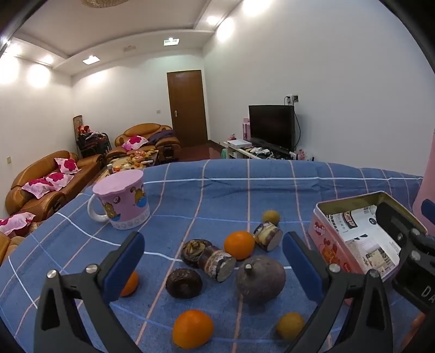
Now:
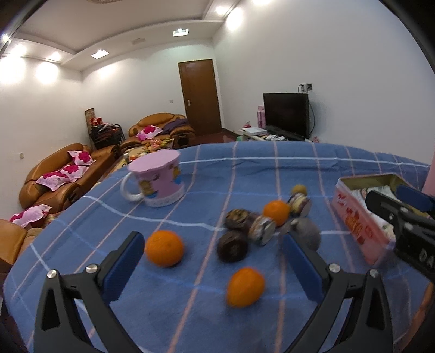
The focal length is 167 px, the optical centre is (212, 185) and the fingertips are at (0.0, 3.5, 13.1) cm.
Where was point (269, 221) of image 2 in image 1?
[227, 258]
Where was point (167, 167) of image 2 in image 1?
[127, 190]
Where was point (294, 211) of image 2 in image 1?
[261, 243]
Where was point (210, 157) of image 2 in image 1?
[179, 177]
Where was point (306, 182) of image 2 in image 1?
[281, 205]
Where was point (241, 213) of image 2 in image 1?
[198, 246]
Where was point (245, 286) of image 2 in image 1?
[190, 330]
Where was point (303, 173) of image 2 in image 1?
[278, 196]
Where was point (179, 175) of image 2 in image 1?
[143, 197]
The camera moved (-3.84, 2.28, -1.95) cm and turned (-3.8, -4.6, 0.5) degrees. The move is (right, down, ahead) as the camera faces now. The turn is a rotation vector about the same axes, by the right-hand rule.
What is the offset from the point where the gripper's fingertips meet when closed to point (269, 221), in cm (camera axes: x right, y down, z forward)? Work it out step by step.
Match in image 1: (227, 258)
Lens distortion: too large to triangulate
Depth by eye ≈ 18.6 cm
Right of the camera ≈ 6.7 cm
Down from the camera ≈ 4.3 cm
From the fingertips = (right, down, depth) − fingertips = (6.7, 4.3, 18.6) − (0.0, 3.5, 13.1) = (6.7, 0.8, 5.5) cm
If I closed now, would that point be between the fingertips? no
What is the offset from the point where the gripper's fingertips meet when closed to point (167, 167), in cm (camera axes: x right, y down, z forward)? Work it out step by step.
Match in image 1: (127, 190)
Lens distortion: too large to triangulate
Depth by eye ≈ 27.4 cm
Right of the camera ≈ -7.7 cm
Down from the camera ≈ -3.1 cm
From the fingertips = (right, down, depth) − fingertips = (-7.7, -3.1, 27.4) − (0.0, 3.5, 13.1) = (-7.7, -6.6, 14.3) cm
If I closed now, would that point be between the fingertips? no
